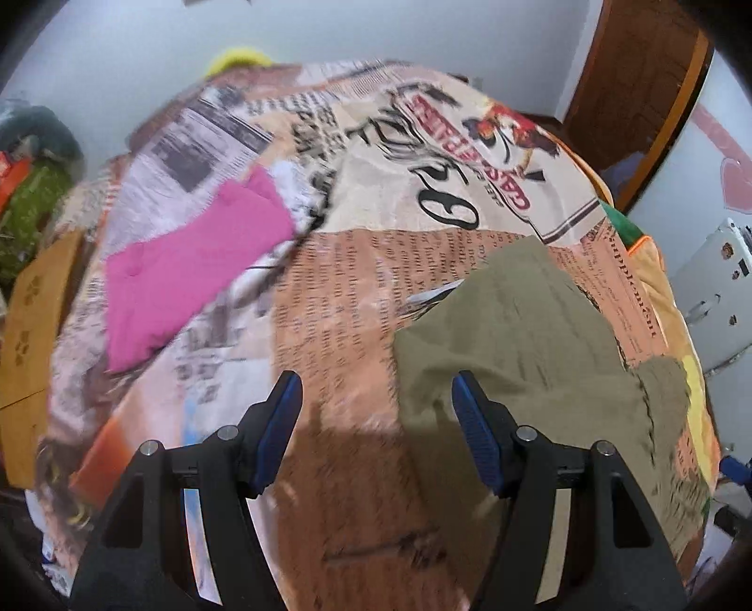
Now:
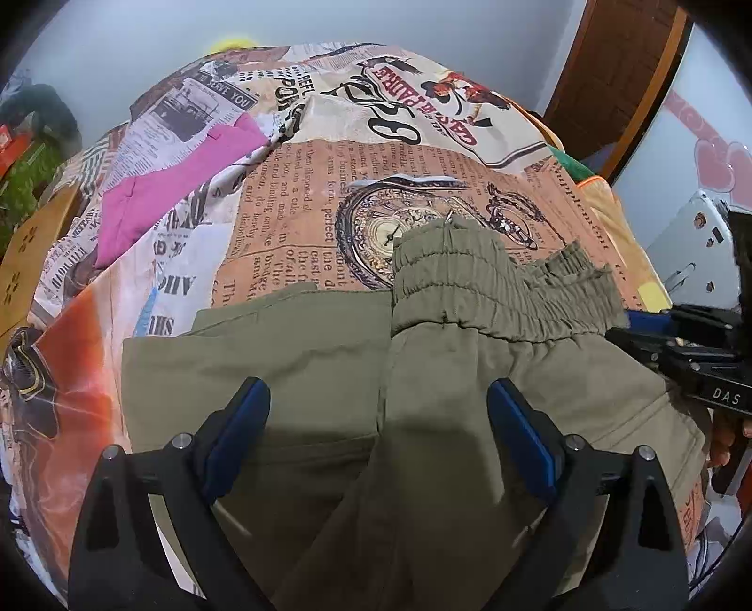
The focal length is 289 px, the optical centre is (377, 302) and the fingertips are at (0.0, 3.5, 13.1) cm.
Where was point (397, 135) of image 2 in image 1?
[453, 217]
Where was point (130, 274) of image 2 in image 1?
[155, 400]
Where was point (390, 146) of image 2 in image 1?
[447, 237]
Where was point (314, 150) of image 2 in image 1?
[356, 248]
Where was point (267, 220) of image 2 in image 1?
[311, 357]
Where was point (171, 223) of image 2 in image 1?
[191, 345]
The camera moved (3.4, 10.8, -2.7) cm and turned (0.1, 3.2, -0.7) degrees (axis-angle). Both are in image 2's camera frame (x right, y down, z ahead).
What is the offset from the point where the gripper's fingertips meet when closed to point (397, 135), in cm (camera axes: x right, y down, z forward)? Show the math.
Same point in image 1: (453, 217)
Lens distortion: too large to triangulate
Depth by eye ≈ 28.2 cm
Right of the camera ≈ 2.2 cm
Down from the camera ≈ -18.6 cm
Offset = (right, down, depth) - fingertips = (2.2, -18.6, 28.2) - (0.0, 3.5, 13.1) = (2.2, -22.1, 15.1) cm
Would the fingertips close on that exact spot? no
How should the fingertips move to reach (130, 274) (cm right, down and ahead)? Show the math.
Same point in image 1: (155, 400)
Lens distortion: too large to triangulate
Depth by eye ≈ 19.8 cm
Right of the camera ≈ -23.5 cm
Down from the camera ≈ -2.6 cm
Offset = (right, down, depth) - fingertips = (-23.5, -2.6, 19.8) - (0.0, 3.5, 13.1) = (-23.5, -6.1, 6.7) cm
Would the fingertips close on that exact spot? no
